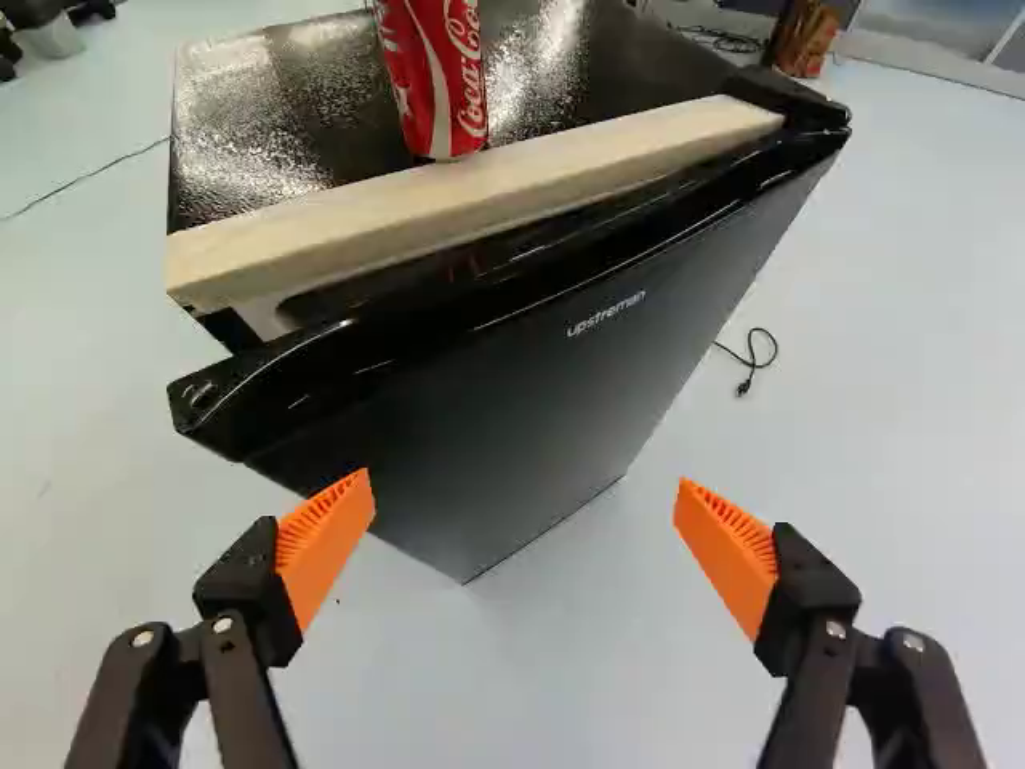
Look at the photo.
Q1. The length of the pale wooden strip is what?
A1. It measures roughly 16.9 in.

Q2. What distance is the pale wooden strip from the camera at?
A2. It's roughly 9.4 in from the lens.

